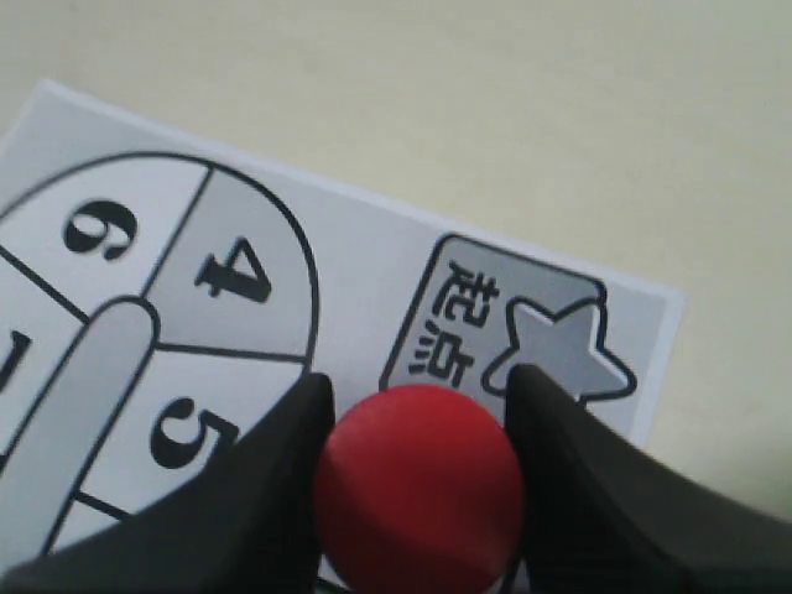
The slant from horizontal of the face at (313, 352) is 0 deg.
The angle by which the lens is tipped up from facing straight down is 18 deg.
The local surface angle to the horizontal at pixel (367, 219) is 0 deg.
